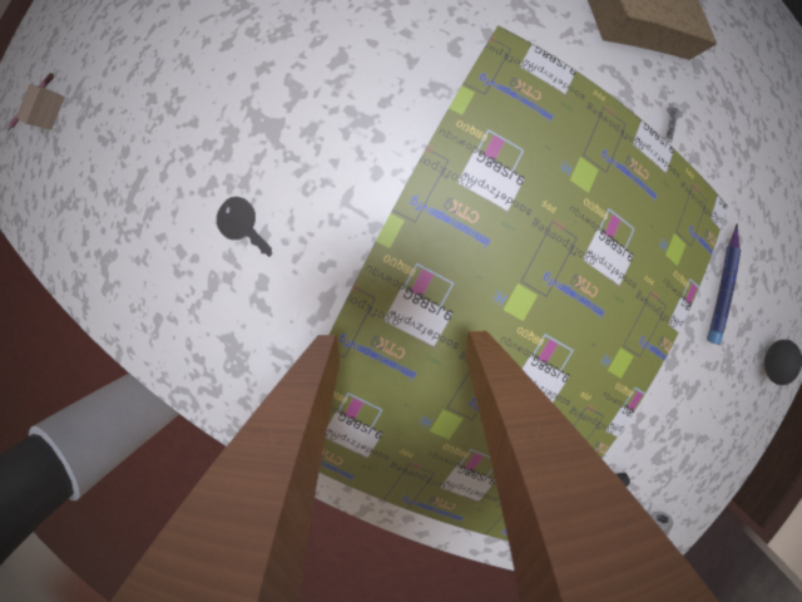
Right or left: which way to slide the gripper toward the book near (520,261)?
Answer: Right!
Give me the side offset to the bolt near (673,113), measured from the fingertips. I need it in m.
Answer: For the bolt near (673,113): 0.174 meters to the right.
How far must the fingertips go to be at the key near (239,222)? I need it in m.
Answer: 0.116 meters away.
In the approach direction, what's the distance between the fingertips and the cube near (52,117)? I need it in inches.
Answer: Something like 4.0 inches.
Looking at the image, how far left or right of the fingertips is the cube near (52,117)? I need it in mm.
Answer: Roughly 296 millimeters to the left for the cube near (52,117).
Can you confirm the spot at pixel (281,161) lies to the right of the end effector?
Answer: No.
